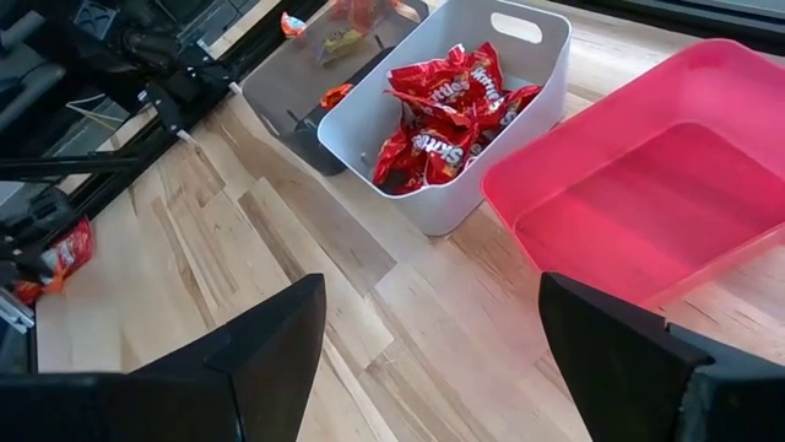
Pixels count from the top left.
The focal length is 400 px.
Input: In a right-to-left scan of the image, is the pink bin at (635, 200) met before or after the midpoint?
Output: before
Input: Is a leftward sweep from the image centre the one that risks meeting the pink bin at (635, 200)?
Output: no
